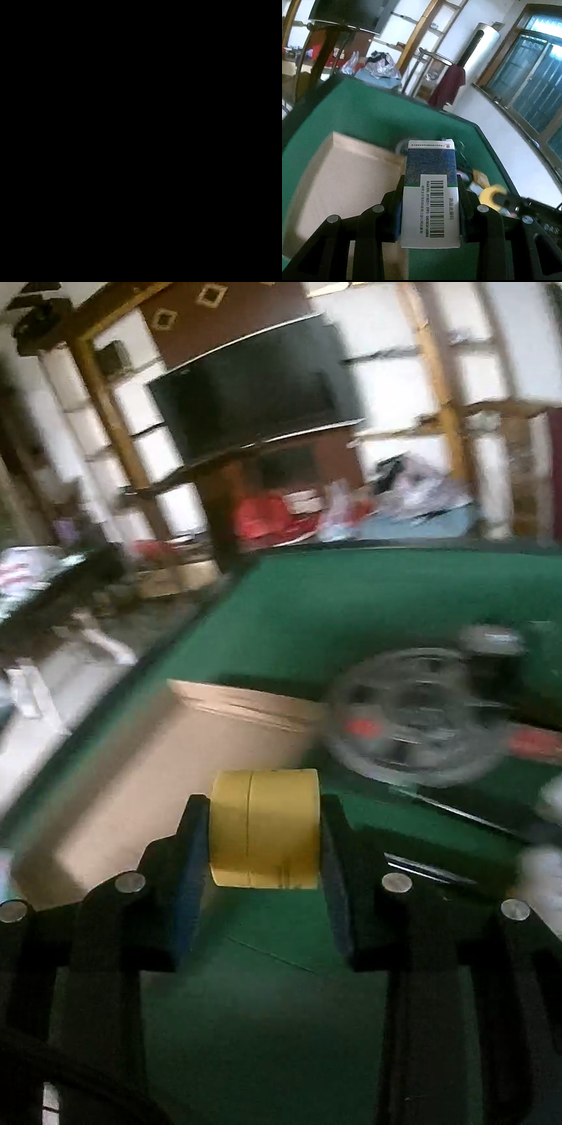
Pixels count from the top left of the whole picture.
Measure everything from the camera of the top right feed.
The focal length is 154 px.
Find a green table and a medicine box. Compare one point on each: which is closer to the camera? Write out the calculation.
Green table: at (368, 119), depth ≈ 47.6 cm
Medicine box: at (431, 197), depth ≈ 9.4 cm
Comparison: 9.4 < 47.6
Closer to the camera: medicine box
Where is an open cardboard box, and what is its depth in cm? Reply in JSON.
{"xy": [348, 177], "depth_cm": 28.9}
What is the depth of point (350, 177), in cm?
29.1
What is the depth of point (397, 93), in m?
0.741
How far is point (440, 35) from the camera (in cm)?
178.5
